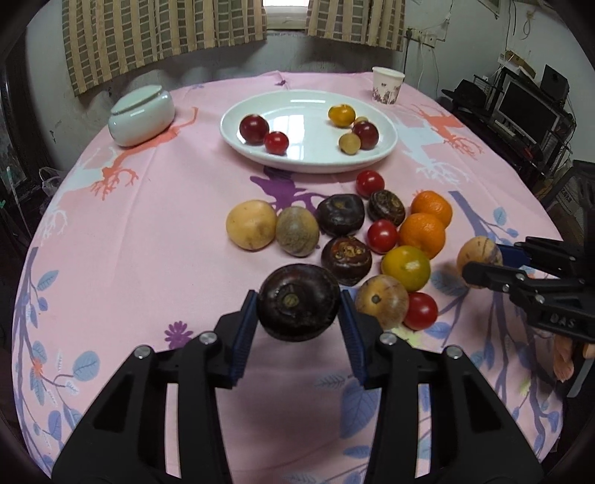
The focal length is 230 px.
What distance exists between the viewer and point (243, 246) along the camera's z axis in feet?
0.63

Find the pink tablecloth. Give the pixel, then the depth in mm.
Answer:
(130,242), 193 mm

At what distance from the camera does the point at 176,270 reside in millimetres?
183

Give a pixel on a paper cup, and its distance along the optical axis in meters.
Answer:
[388,85], 0.373 meters

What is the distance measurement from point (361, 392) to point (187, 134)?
0.40m

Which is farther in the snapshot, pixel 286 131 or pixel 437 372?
pixel 286 131

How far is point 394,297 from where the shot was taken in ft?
0.47

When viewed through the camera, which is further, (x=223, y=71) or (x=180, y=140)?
(x=223, y=71)

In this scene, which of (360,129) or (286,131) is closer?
(360,129)

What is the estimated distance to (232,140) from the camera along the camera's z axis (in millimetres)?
246

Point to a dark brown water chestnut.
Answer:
(299,301)

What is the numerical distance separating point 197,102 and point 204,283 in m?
0.41

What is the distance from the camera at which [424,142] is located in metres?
0.33

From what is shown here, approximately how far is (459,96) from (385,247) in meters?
1.32

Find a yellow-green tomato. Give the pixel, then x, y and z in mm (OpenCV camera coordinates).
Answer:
(406, 267), at (83, 23, 159)

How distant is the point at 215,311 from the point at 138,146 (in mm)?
342

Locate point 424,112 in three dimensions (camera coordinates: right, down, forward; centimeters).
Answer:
(29.8, -28.9, 41.8)

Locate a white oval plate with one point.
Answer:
(309, 160)

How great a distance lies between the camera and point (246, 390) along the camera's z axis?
0.13 meters

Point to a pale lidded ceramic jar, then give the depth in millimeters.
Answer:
(142, 114), 281 millimeters

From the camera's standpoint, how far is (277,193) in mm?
237

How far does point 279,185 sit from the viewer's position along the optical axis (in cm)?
24.4

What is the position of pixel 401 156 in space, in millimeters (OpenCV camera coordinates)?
(155, -119, 302)
